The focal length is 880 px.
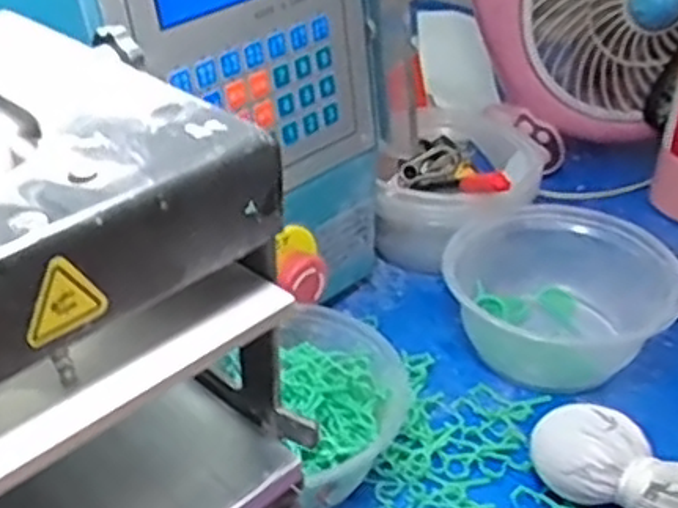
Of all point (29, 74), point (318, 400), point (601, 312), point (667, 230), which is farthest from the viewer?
point (667, 230)

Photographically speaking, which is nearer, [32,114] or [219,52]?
[32,114]

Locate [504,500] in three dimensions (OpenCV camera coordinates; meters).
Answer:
(0.086, 0.129, 0.455)

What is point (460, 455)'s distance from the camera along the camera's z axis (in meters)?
0.48

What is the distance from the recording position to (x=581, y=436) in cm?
44.1

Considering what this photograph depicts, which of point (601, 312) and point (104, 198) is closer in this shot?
point (104, 198)

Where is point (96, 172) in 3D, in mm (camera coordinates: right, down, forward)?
(-59, -20, 213)

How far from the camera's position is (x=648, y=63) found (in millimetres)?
692

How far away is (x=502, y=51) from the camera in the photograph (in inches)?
27.60

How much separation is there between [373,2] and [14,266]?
0.39 m

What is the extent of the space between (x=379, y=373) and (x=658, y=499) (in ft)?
0.49

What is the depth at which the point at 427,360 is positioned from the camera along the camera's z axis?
1.773 feet

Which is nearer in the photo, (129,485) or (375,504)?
(129,485)

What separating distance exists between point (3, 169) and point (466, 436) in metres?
0.34

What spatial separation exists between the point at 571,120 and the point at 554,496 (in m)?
0.36

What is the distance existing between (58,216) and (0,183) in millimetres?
24

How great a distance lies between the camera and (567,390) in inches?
20.56

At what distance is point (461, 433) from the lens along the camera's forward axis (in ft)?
1.62

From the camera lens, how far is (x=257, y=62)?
46.6cm

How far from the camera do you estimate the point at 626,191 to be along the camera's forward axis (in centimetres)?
70.9

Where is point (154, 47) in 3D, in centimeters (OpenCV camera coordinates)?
(-8.7, -9.7, 41.8)

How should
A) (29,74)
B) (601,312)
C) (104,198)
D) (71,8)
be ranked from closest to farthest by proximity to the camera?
(104,198) → (29,74) → (71,8) → (601,312)

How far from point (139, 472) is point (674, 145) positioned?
51.1 cm
